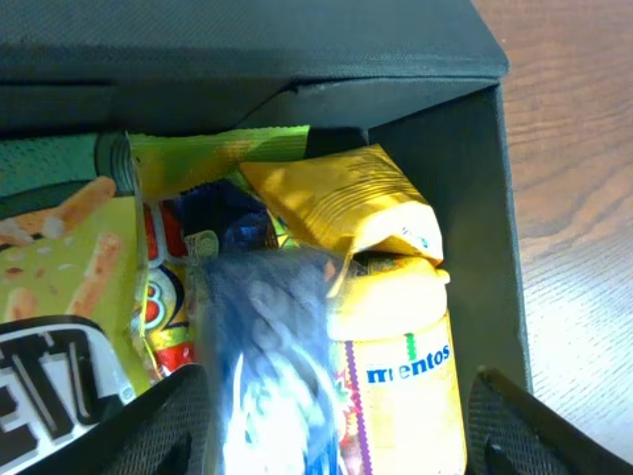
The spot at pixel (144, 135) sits 5.2 inches from the camera.
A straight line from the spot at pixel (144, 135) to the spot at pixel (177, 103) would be 1.2 inches long.
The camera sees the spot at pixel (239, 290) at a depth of 4.9 inches.
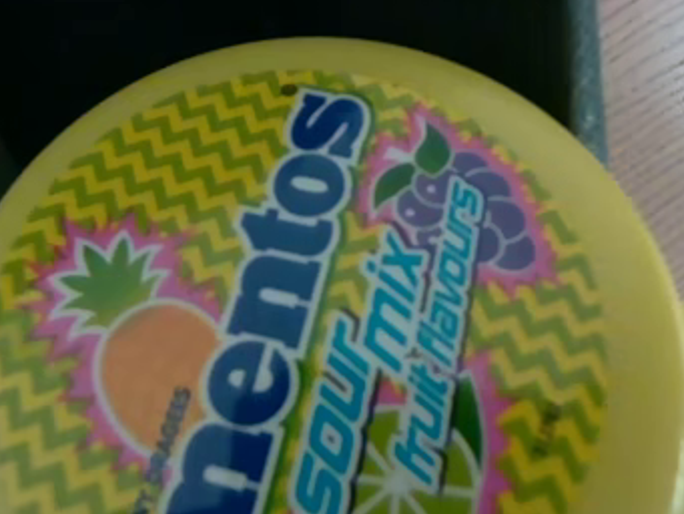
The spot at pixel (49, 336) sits 2.6 inches from the camera.
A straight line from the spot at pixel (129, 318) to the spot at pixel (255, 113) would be 1.1 inches long.
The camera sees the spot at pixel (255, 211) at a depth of 2.8 inches.
